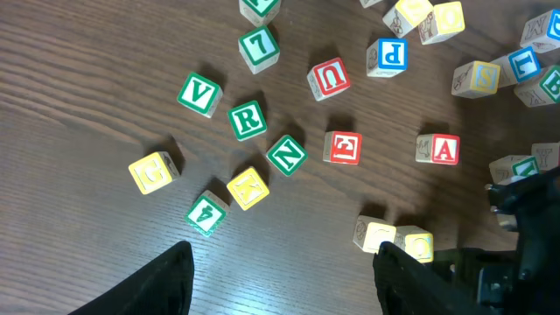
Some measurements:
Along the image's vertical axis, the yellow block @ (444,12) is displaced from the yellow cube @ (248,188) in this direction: up.
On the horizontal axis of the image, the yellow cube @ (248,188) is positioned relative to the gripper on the left.
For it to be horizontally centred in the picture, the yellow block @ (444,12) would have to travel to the left.
